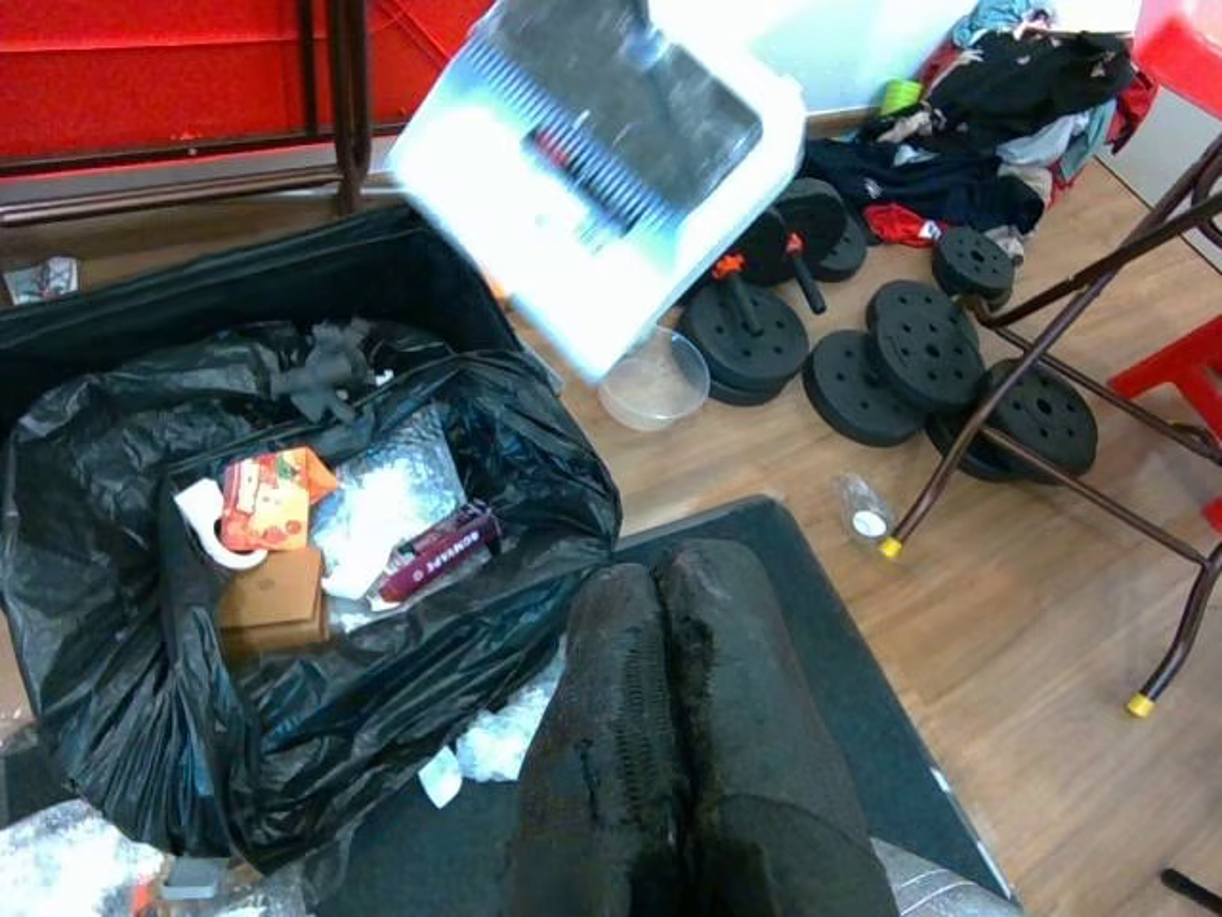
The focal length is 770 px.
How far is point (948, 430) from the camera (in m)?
1.245
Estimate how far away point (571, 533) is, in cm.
74.8
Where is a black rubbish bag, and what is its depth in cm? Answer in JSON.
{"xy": [260, 763], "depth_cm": 60.6}
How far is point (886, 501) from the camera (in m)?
1.172
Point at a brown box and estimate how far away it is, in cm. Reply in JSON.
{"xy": [270, 612], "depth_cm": 68.9}
